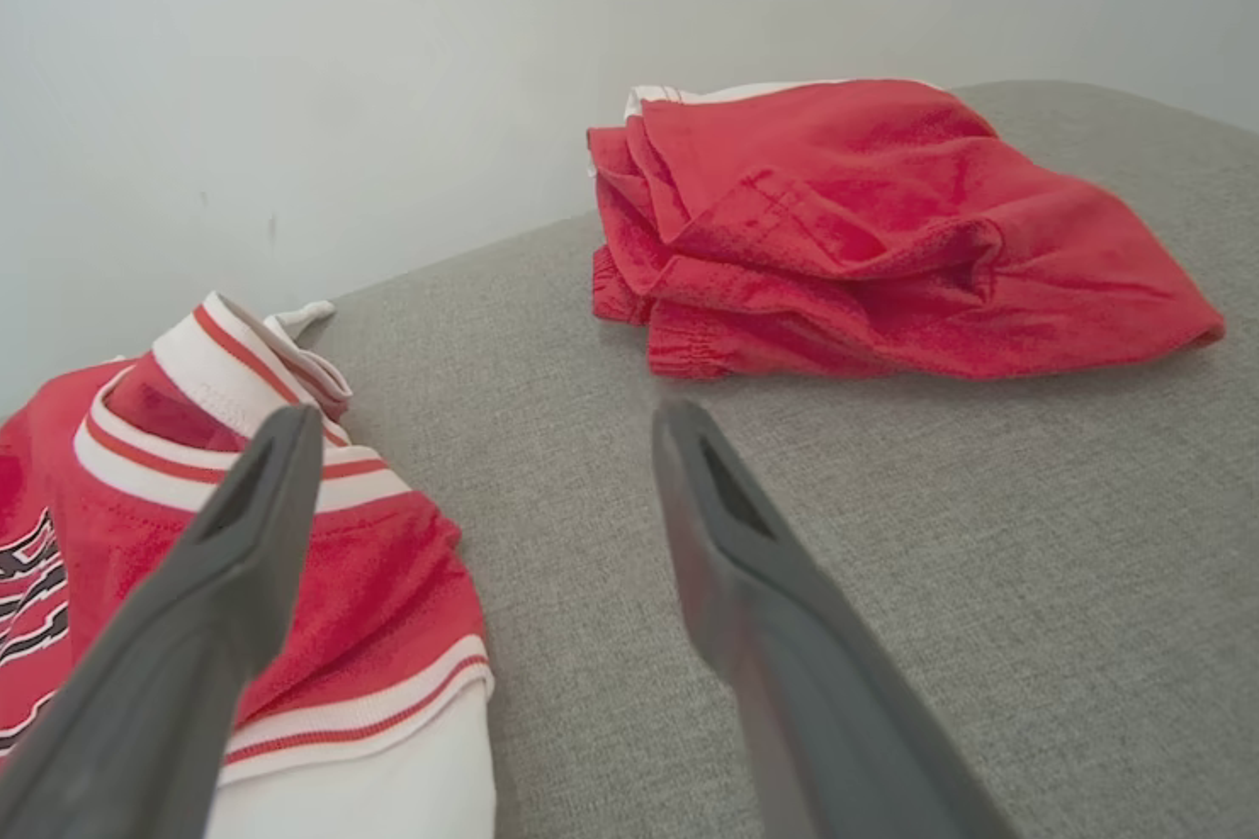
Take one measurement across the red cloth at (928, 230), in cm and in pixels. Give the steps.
Actual span ≈ 15.0 cm
Opposite edges: (605, 230), (1147, 230)
Span in the image = 1147 - 605 = 542 px
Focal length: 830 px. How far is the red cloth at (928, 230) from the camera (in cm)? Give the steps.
Depth = focal length · actual span / span in the image = 830 · 15.0 / 542 = 23.0 cm
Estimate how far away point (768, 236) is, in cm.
21.7
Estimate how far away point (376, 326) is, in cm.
36.0
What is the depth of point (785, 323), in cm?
22.5
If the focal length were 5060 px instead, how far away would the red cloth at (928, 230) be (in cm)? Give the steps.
Depth = focal length · actual span / span in the image = 5060 · 15.0 / 542 = 140.0 cm
